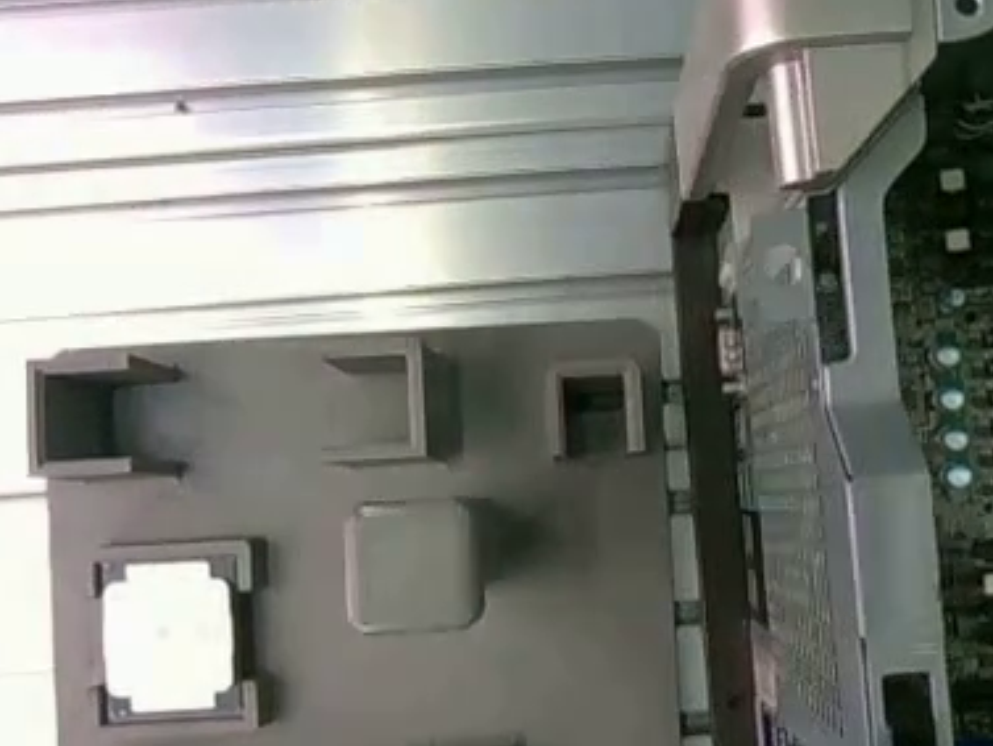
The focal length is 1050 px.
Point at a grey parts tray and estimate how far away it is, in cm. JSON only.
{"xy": [367, 591], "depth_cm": 22.9}
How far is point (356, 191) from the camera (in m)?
0.378
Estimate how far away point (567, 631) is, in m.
0.367
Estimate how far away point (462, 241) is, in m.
0.378
